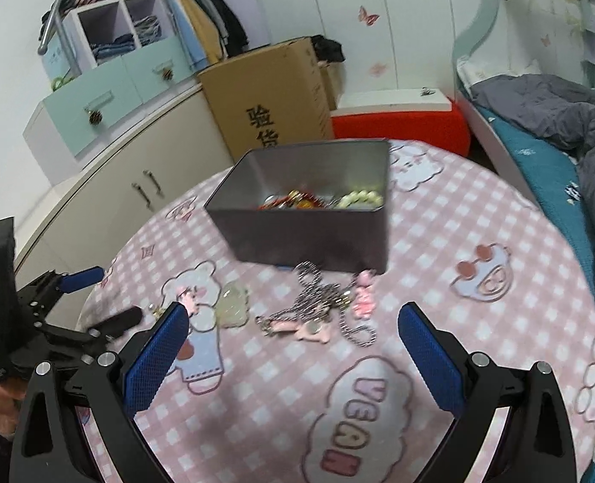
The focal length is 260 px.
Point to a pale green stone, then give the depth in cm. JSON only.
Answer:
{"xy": [232, 305], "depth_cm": 21.6}

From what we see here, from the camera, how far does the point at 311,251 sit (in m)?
0.202

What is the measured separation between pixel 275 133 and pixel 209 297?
0.975m

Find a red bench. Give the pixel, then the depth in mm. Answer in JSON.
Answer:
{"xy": [404, 125], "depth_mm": 1192}

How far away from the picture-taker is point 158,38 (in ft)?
2.696

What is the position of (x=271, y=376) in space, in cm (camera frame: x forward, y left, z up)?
(16.6, 1.8, -9.5)

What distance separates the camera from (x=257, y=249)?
0.224 m

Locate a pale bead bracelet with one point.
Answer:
[359, 199]

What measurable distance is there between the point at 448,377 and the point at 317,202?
219 mm

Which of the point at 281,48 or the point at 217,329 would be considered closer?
the point at 217,329

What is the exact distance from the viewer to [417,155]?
0.921 ft

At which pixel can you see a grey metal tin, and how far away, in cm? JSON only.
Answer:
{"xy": [315, 227], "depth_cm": 17.9}

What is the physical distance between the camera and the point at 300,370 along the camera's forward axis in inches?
6.46

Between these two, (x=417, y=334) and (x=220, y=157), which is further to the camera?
(x=220, y=157)

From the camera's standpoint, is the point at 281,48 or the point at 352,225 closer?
the point at 352,225

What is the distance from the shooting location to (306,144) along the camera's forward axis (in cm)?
23.4

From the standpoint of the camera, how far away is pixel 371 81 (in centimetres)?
136.0

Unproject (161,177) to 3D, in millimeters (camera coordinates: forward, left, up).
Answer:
(836, 486, 225)

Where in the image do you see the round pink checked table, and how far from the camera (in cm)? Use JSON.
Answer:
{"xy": [464, 218], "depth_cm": 20.8}

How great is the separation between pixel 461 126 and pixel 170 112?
4.547 feet

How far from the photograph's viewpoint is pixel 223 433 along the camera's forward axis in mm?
140

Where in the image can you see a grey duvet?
(591, 133)

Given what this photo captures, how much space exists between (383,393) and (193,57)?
1350 millimetres
